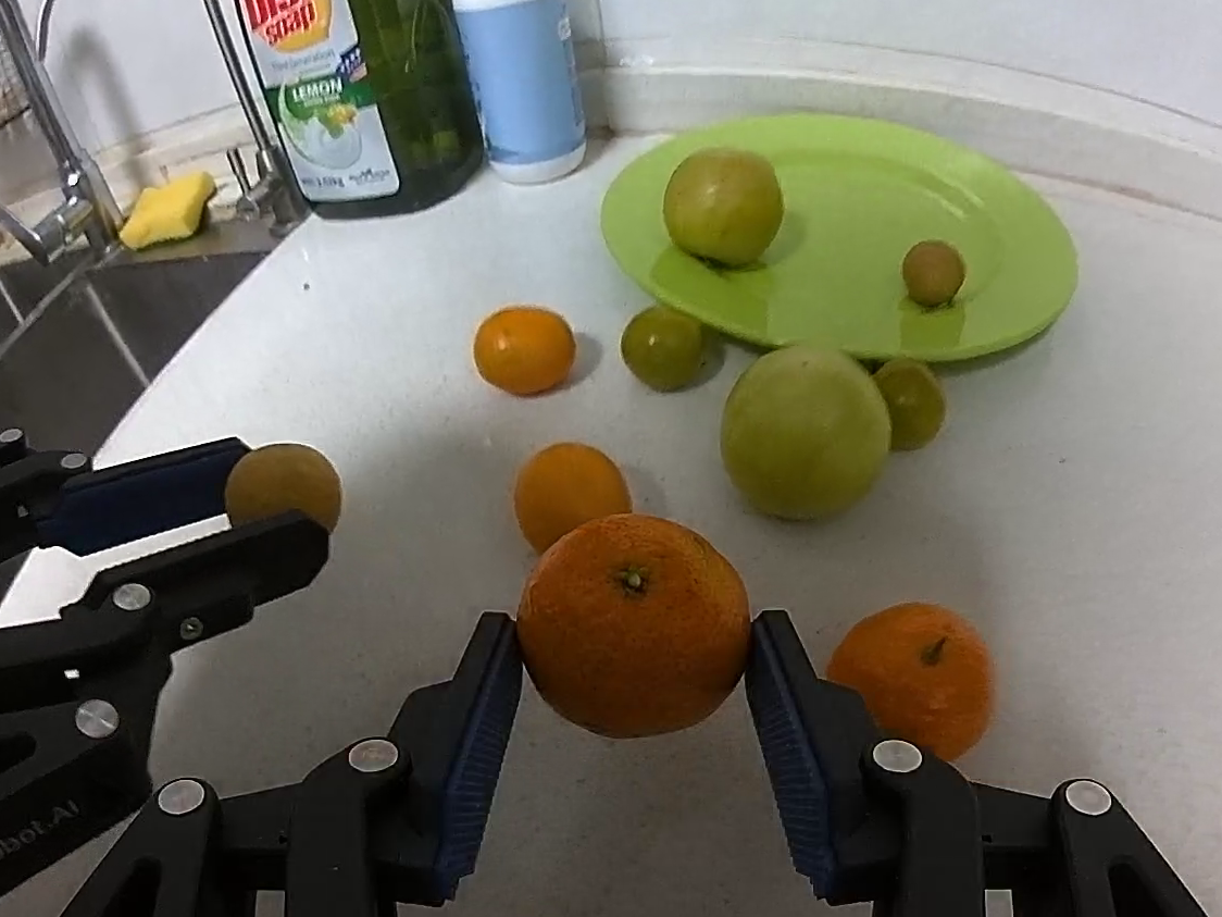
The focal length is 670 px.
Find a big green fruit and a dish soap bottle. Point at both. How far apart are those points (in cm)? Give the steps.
Big green fruit: at (803, 431), depth ≈ 17.1 cm
Dish soap bottle: at (345, 38), depth ≈ 27.3 cm
Offset across the image ≈ 28.0 cm
Depth offset = 27.3 - 17.1 = 10.2 cm
Total distance = √(offset across the image² + depth offset²) = √(28.0² + 10.2²) = 29.8 cm
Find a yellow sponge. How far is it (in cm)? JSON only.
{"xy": [166, 212], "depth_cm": 43.8}
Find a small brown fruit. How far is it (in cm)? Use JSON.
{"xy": [934, 270], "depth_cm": 23.4}
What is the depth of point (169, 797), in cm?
6.1
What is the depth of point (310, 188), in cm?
35.2
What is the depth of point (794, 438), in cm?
17.1
